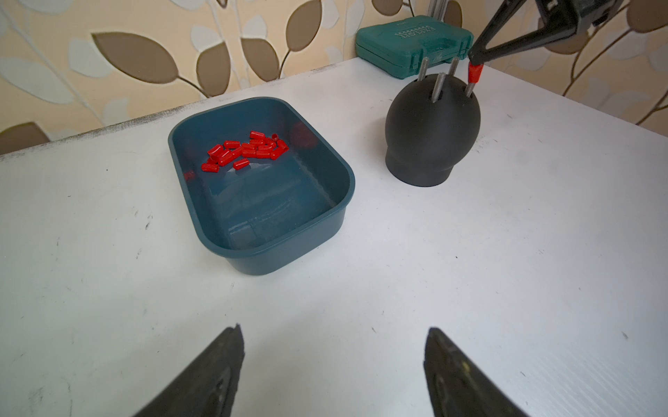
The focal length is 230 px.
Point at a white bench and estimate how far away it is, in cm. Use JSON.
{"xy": [397, 271], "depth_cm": 25.5}
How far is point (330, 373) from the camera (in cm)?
19.9
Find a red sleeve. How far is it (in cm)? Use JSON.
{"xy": [475, 73], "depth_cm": 26.7}
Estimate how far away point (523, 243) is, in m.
0.277
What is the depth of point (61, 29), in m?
0.347
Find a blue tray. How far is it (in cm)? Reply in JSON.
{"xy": [289, 248], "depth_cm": 23.0}
